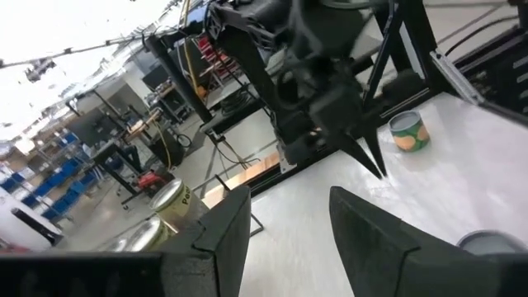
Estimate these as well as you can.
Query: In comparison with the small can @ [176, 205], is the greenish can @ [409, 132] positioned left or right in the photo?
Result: Right
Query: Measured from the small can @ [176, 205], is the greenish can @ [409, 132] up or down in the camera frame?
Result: Up
